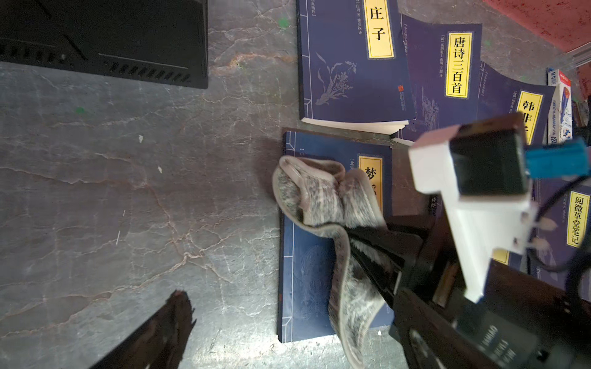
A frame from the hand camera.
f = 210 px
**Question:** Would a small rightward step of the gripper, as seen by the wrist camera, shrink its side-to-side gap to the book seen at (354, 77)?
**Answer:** Yes

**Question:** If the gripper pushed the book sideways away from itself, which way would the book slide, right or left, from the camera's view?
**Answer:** Right

